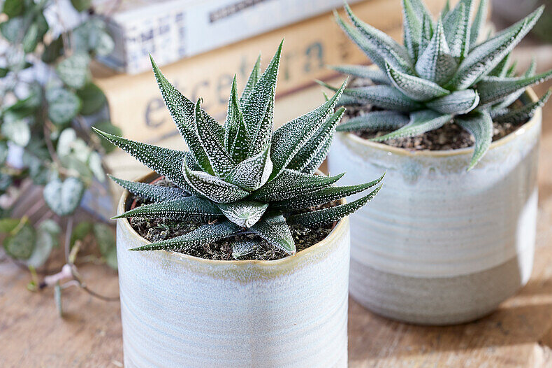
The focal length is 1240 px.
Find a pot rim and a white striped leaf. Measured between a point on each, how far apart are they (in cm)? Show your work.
Pot rim: at (195, 259), depth ≈ 55.0 cm
White striped leaf: at (177, 210), depth ≈ 57.7 cm
Difference in the image plane ≈ 2.4 cm
Depth difference = 57.7 - 55.0 = 2.7 cm
Distance = √(difference in the image plane² + depth difference²) = √(2.4² + 2.7²) = 3.6 cm
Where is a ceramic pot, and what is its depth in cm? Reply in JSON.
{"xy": [235, 338], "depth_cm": 56.4}
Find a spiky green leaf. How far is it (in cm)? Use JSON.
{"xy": [194, 238], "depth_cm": 56.1}
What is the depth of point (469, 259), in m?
0.666
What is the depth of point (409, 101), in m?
0.661
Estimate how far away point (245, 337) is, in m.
0.564
